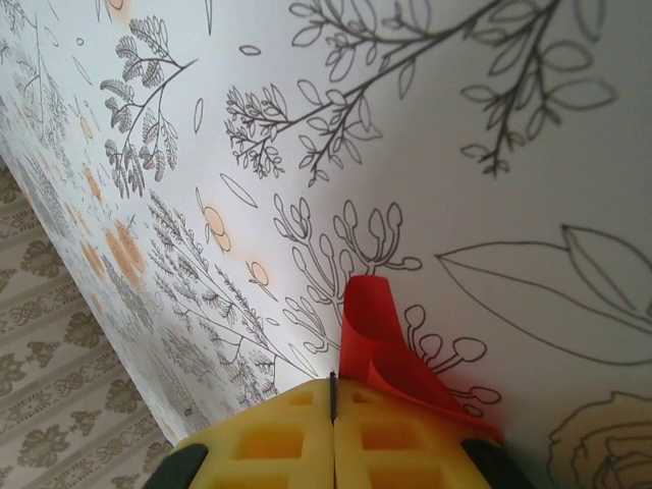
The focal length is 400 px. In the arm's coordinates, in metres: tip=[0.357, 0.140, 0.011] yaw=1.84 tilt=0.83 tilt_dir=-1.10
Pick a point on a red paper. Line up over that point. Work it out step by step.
Red paper: at (377, 359)
Going straight down, the gripper lands at: (343, 387)
Gap right in the image ≈ 0.010 m
Gap up in the image ≈ 0.020 m
Image right, in the arm's axes = (cos(yaw), sin(yaw)) = (cos(1.84), sin(1.84)) = (-0.266, 0.964)
Image up, in the arm's axes = (-sin(yaw), cos(yaw)) = (-0.964, -0.266)
Move = gap right · image right + gap up · image up = 0.010 · (-0.266, 0.964) + 0.020 · (-0.964, -0.266) = (-0.022, 0.004) m
Goal = tip + move = (0.357, 0.140) + (-0.022, 0.004) = (0.335, 0.144) m
Distance to move = √((-0.022)² + 0.004²) = 0.022 m
Lined up already (within 0.02 m)? 0.022 ≥ 0.02, so no
